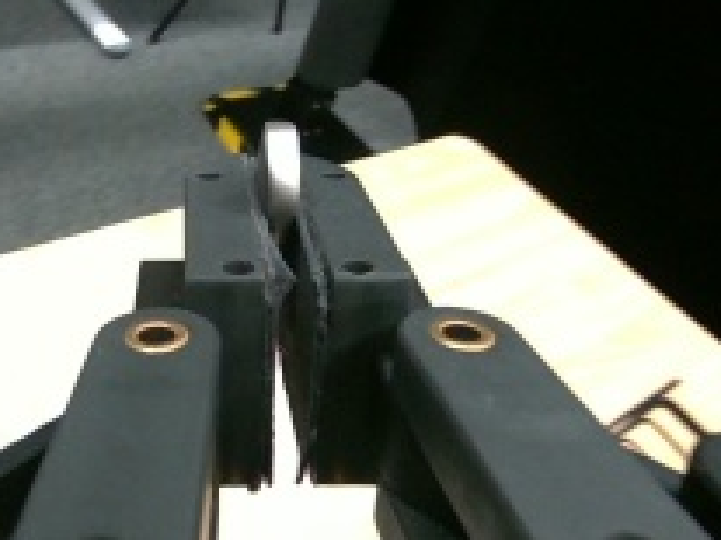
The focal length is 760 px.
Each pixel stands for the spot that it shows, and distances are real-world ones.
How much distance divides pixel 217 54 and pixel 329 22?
0.486 meters

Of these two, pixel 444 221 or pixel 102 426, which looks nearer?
pixel 102 426

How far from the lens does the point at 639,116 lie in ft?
4.393

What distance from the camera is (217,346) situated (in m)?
0.074

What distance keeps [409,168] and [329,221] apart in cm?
61.0

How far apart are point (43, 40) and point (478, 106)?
41.81 inches

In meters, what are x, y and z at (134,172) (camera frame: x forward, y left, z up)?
(1.536, 0.477, 0.206)

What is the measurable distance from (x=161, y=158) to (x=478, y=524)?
1.618 metres

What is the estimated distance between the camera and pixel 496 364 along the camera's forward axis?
7.6 cm

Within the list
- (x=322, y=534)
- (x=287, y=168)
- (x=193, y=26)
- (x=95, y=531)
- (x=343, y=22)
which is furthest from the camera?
(x=193, y=26)

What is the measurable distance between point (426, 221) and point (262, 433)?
22.55 inches

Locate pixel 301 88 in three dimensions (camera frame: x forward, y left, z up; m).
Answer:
(1.722, 0.138, 0.415)

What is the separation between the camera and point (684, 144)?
4.234 ft

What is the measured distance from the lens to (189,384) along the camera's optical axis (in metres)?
0.068

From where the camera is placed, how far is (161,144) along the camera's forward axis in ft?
5.370

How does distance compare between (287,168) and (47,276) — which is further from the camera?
(47,276)

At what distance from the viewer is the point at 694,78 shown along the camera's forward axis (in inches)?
49.52

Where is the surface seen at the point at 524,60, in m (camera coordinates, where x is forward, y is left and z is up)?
(1.478, -0.297, 0.392)

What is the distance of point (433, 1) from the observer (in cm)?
160.2

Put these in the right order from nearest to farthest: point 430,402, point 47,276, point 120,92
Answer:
point 430,402 < point 47,276 < point 120,92

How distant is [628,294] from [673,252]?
0.720 metres

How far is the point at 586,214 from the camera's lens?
4.777 feet

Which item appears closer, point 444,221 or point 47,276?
point 47,276
